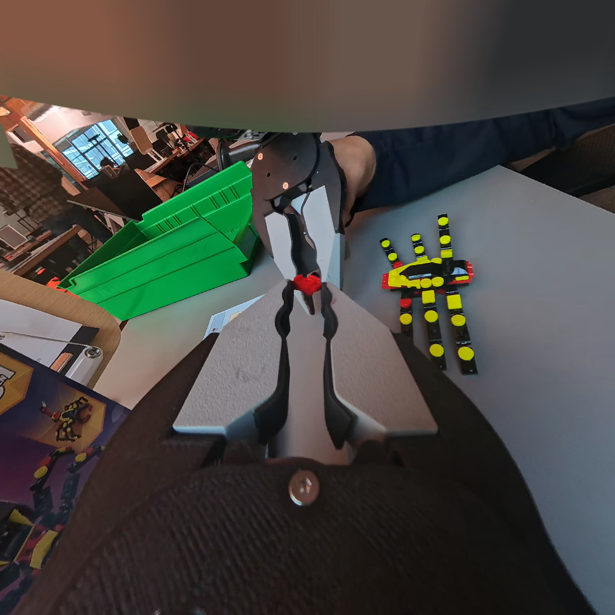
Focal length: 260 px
**Pixel [84, 212] and pixel [361, 370]: which of them is farther from the lens?**
Pixel [84, 212]

**Which one's further back, pixel [139, 201] or pixel [444, 199]?**
Pixel [139, 201]

**Estimate the distance between the camera and pixel [57, 277]. (Unit: mm)**
Approximately 1602 millimetres

